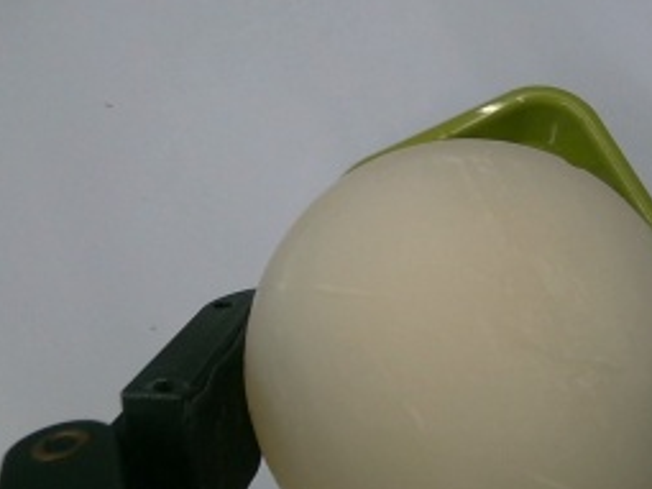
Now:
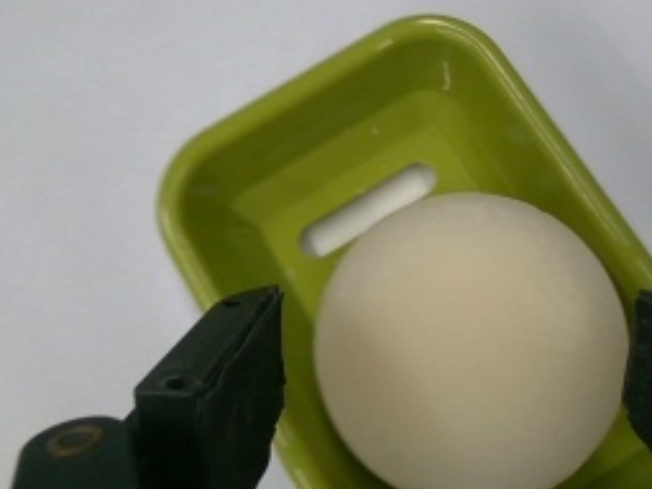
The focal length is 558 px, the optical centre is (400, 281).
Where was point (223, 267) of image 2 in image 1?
hidden
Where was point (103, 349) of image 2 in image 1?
hidden
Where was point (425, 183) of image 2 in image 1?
hidden
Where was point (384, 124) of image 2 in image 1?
hidden
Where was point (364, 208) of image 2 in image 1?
hidden
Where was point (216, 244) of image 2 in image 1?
hidden
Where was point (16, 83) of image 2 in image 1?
[194, 103]
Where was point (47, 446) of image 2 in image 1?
on the gripper
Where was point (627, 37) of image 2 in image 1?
out of view
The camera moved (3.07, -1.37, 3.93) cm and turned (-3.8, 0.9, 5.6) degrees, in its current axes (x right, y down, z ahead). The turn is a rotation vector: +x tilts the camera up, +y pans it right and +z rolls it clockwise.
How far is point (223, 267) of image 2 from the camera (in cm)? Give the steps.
Same point in image 1: hidden, so can't triangulate
Estimated depth ≈ 13.5 cm
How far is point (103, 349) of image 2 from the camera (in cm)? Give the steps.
Same point in image 1: hidden, so can't triangulate
Estimated depth ≈ 16.2 cm
